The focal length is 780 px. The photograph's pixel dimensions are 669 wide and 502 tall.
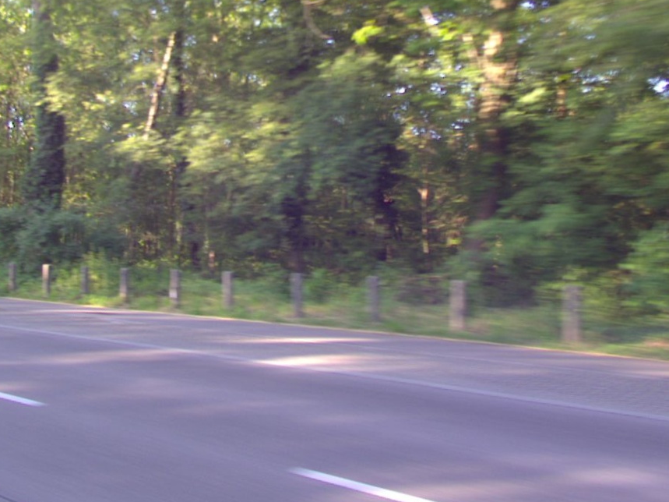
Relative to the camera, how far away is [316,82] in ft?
65.7

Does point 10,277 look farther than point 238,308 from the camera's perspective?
Yes

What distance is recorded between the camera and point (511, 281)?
17.5 m

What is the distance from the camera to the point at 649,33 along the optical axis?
9.65 metres

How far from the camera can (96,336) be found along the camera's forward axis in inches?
460

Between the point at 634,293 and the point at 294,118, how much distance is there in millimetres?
10218

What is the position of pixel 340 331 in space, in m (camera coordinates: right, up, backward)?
(0.08, -1.34, -13.41)

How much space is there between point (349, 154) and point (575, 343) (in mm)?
7066

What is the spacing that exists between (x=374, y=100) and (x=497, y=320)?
18.2 feet

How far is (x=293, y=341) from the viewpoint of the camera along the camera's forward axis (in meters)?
11.4

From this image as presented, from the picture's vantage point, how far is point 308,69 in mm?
21517

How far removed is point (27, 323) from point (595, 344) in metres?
9.40

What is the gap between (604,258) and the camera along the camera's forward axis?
556 inches

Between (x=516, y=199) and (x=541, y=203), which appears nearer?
(x=541, y=203)

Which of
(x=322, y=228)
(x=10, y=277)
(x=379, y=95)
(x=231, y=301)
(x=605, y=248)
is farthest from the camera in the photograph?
(x=10, y=277)

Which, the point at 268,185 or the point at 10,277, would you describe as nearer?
the point at 268,185

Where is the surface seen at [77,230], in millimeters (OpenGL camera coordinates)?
(-7364, 563, -21723)

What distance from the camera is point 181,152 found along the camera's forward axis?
25040mm

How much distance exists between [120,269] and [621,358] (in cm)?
1246

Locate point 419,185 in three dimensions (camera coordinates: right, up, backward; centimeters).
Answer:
(209, 161, -1961)

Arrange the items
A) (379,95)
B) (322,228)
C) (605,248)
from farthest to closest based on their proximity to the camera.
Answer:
(322,228) > (379,95) > (605,248)

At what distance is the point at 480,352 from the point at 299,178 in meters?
8.30

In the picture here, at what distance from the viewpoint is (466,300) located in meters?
14.0
